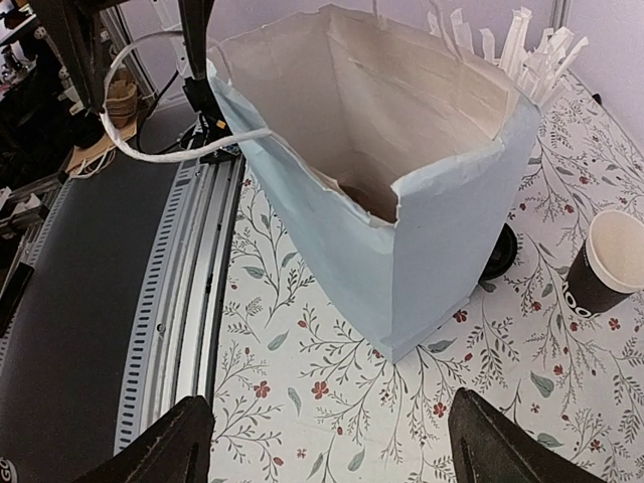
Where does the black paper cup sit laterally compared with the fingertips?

right: 10.2 in

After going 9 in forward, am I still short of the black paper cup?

no

